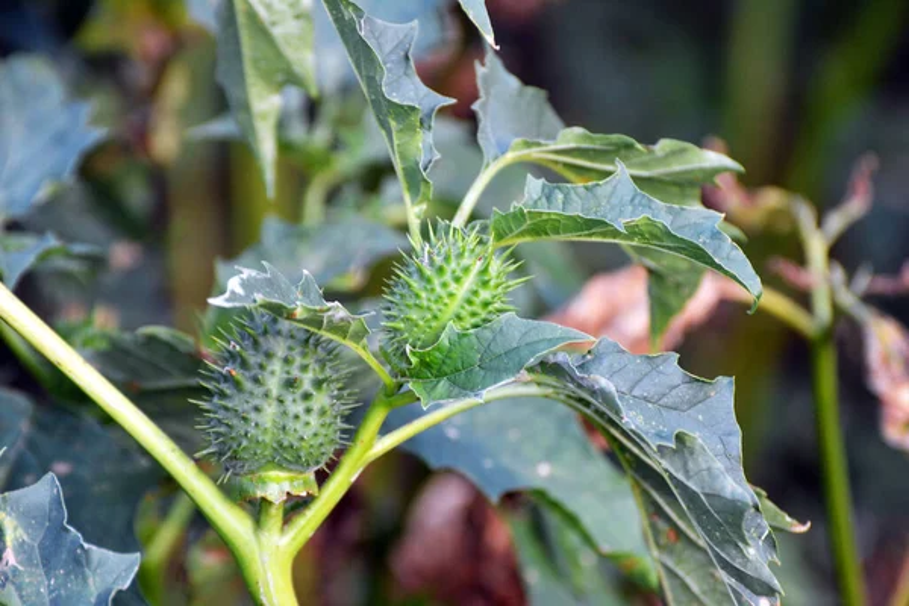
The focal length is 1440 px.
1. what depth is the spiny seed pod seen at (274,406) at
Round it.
Approximately 0.31 m
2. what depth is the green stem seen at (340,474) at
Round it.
Approximately 0.31 m
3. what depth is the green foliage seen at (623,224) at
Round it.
Approximately 0.30 m
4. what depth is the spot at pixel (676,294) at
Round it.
Approximately 0.37 m
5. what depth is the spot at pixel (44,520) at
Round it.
Approximately 0.30 m
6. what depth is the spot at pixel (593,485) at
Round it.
Approximately 0.42 m
